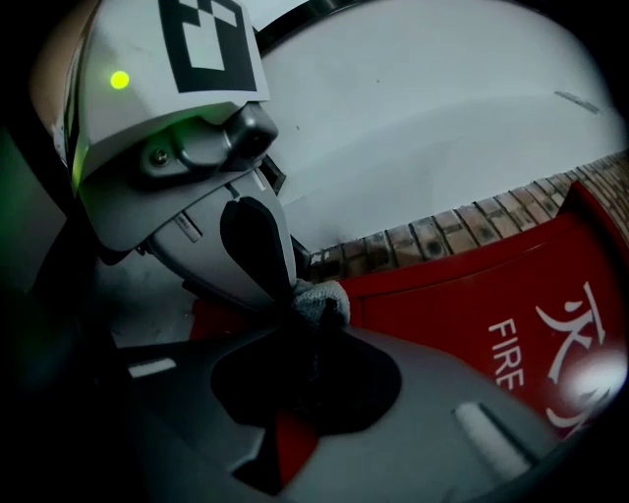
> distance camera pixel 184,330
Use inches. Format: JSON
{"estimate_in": 8.9}
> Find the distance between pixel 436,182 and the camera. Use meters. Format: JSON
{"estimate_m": 0.238}
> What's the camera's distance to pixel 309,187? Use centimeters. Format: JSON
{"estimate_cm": 31.5}
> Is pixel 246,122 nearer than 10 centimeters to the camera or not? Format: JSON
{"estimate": true}
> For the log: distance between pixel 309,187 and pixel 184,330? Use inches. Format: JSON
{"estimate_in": 16.0}
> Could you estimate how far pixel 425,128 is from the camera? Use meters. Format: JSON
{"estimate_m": 0.185}
